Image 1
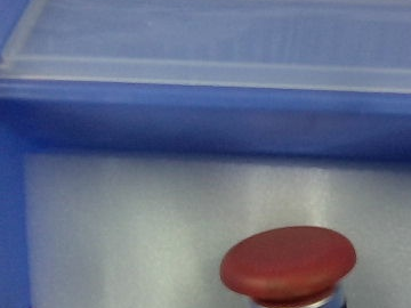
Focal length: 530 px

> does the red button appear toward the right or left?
right
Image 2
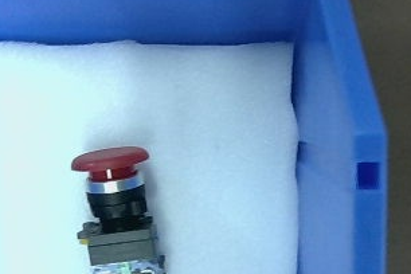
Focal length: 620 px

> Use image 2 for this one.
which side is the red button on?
left
